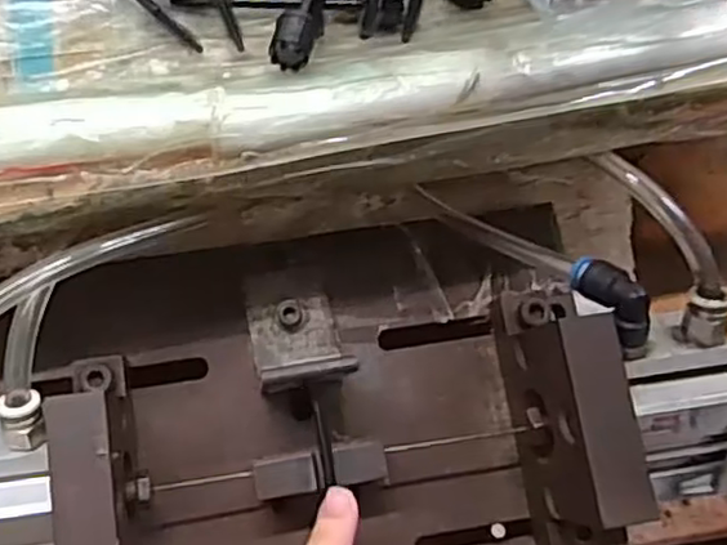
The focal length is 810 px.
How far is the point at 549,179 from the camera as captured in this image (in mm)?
393

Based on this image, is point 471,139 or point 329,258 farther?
point 329,258

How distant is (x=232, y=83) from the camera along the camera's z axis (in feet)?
0.895

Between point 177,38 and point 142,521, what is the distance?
0.617 ft

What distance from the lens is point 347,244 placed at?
352mm

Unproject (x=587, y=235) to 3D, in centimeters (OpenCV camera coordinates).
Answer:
(10.4, -1.8, 39.4)

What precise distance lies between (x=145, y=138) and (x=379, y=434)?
0.158m

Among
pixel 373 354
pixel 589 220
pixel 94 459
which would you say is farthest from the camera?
pixel 589 220

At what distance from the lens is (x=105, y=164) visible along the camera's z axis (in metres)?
0.261

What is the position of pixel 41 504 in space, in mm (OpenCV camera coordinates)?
(-102, 74, 251)

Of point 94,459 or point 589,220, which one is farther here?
point 589,220

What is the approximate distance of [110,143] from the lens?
0.841ft

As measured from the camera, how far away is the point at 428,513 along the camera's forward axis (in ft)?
1.106

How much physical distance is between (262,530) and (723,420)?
177mm

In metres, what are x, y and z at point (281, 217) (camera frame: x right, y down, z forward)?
(-0.038, -0.025, 0.367)

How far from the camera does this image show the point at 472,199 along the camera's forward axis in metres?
0.381

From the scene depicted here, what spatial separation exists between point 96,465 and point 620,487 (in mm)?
171

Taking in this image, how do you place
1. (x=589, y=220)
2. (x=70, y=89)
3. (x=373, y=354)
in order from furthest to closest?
(x=589, y=220) → (x=373, y=354) → (x=70, y=89)

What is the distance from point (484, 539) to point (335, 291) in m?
0.118

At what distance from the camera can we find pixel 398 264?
354 mm

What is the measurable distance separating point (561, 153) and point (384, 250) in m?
0.087

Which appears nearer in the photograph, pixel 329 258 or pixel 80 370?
pixel 80 370

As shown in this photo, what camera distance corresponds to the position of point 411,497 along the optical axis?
1.107 ft
